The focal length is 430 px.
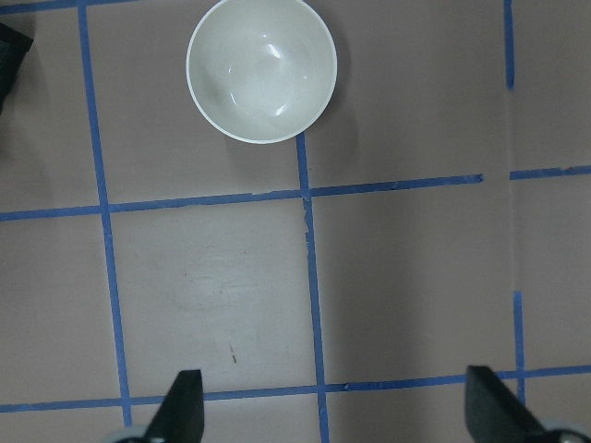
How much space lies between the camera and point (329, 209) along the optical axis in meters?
0.505

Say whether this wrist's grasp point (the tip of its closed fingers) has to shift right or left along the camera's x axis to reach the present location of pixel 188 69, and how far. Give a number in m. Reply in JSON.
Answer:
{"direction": "left", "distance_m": 0.124}

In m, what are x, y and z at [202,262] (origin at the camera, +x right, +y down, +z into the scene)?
(-0.116, 0.050, 0.513)

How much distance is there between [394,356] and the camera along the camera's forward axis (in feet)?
1.701

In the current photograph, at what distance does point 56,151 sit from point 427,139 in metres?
0.436

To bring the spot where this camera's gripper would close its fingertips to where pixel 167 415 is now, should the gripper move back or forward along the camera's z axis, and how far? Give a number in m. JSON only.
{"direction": "back", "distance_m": 0.045}

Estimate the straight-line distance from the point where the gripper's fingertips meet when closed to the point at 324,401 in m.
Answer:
0.400

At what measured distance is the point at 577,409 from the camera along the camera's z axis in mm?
519

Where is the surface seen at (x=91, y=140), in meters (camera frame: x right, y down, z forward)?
(-0.245, -0.095, 0.504)

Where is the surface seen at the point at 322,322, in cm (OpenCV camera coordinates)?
(2.8, 12.3, 51.7)

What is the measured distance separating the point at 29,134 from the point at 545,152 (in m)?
0.605

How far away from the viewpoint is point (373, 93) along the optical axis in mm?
494

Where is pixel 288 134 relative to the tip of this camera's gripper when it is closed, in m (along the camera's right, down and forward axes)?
(-0.023, -0.149, 0.285)

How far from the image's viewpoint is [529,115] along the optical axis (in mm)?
490

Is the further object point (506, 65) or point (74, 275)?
point (74, 275)

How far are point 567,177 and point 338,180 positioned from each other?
10.46 inches

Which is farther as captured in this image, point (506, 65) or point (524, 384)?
point (524, 384)

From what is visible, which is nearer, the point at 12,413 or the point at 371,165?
the point at 371,165

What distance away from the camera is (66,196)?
509 mm

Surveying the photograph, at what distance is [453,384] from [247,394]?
25.2 cm

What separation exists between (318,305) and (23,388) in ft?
1.256

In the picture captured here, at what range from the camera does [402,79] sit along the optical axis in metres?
0.491

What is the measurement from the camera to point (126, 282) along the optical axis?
0.517 meters

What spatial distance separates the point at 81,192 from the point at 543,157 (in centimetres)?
54.3

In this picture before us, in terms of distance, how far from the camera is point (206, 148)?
19.83 inches
